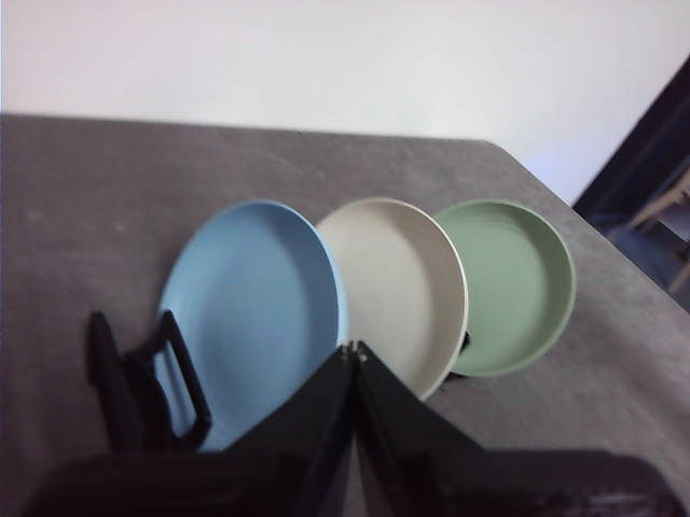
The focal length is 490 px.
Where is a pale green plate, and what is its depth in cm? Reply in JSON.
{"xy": [515, 259], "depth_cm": 54.9}
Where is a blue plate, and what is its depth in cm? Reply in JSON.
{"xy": [254, 295], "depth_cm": 40.2}
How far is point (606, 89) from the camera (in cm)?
126.9
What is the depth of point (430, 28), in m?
0.849
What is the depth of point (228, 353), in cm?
40.5
